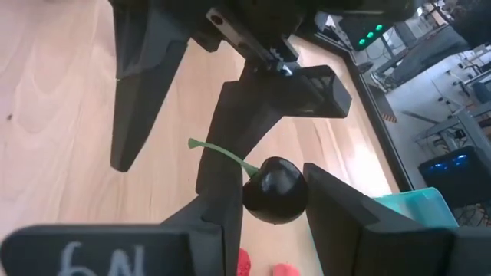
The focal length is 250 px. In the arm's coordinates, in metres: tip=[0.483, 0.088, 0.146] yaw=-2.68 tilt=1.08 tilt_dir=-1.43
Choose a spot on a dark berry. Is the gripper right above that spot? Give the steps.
Dark berry: pixel (274, 190)
Where the gripper would land: (269, 179)
Error right in the image ≈ -0.005 m
Error up in the image ≈ -0.010 m
Image right, in the arm's axes = (cos(yaw), sin(yaw)) = (cos(-2.68), sin(-2.68)) = (-0.895, -0.445)
Image up, in the arm's axes = (-sin(yaw), cos(yaw)) = (0.445, -0.895)
Move = error right * image right + error up * image up = -0.005 * (-0.895, -0.445) + (-0.010) * (0.445, -0.895) = (0.000, 0.011) m
Goal = tip + move = (0.483, 0.088) + (0.000, 0.011) = (0.483, 0.099) m
Distance to move = sqrt(0.000^2 + 0.011^2) = 0.011 m
Lined up (within 0.02 m)? 0.011 < 0.02, so yes
